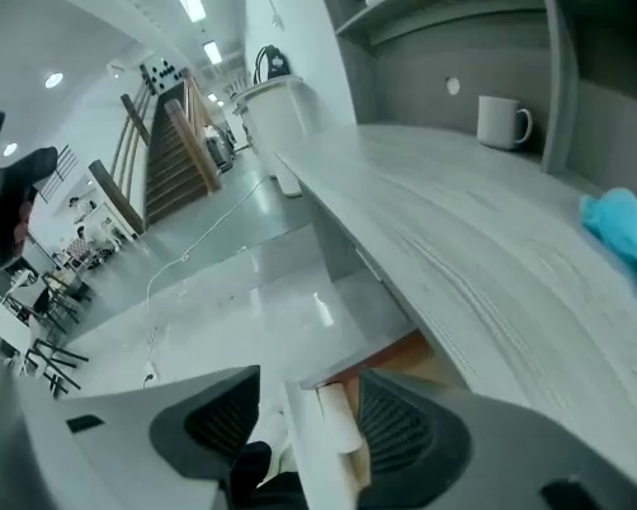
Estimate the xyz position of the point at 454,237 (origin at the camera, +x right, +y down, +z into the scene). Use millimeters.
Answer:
(103, -15, 130)

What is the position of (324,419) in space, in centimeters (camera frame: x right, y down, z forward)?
(0.9, 19.9, 18.4)

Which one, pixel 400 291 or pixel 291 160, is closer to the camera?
pixel 400 291

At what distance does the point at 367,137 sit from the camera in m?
0.447

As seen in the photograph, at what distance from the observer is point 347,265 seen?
1.043 meters

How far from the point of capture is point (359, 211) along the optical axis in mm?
186

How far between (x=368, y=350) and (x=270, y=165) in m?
1.998

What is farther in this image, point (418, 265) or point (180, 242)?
point (180, 242)

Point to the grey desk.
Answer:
[495,241]

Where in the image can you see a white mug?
(503, 121)

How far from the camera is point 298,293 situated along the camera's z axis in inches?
42.87

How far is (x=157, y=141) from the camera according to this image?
3.104 metres

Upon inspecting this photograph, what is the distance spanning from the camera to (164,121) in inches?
129.48

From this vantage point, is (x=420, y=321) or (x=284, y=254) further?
(x=284, y=254)

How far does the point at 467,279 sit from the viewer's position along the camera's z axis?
10.2 cm

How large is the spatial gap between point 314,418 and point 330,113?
148.3 centimetres

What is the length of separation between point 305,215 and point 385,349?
104.8 cm

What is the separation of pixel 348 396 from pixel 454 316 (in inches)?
7.69

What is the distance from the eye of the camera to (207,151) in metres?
2.818
